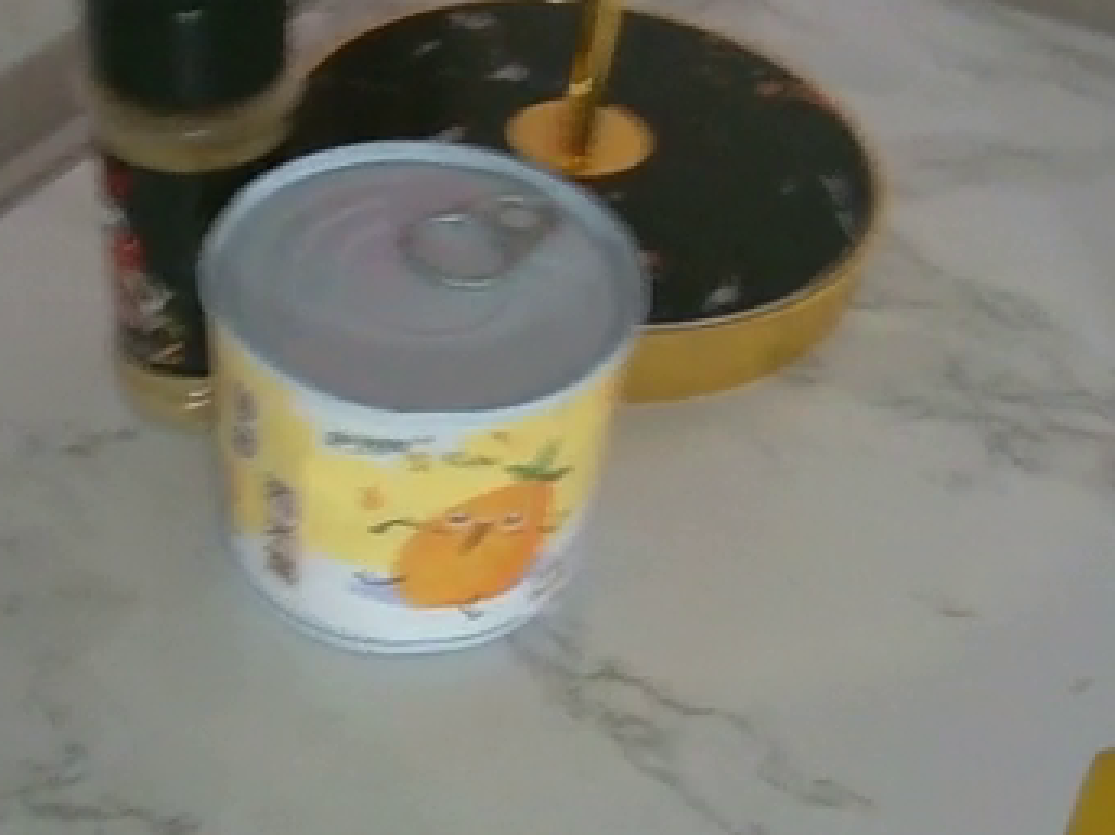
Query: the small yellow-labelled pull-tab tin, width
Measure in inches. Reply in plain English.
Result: Side to side, the width of the small yellow-labelled pull-tab tin is about 2.8in.
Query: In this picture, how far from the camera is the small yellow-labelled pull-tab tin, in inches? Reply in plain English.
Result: From the viewpoint of this photo, the small yellow-labelled pull-tab tin is 7.8in away.
